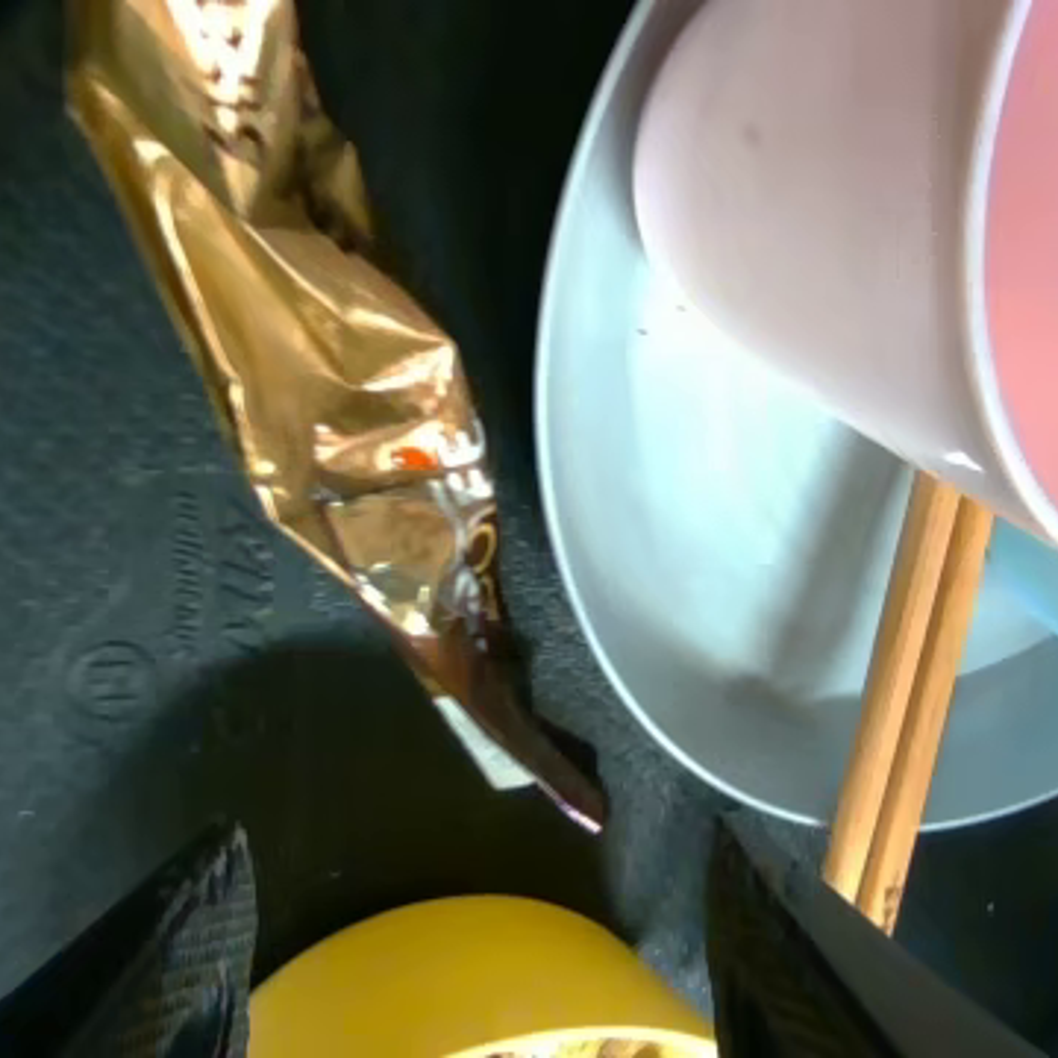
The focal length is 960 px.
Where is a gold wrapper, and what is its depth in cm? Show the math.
Position in the image: (324, 357)
Endpoints: (241, 459), (456, 356)
Size in pixels = √((456 - 241)² + (459 - 356)²) = 238 px
Actual size ≈ 3.2 cm
Depth = focal length · actual size / size in pixels = 960 · 3.2 / 238 = 12.9 cm
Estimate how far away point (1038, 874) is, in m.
0.24
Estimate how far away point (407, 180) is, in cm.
14.0
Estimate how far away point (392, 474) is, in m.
0.13
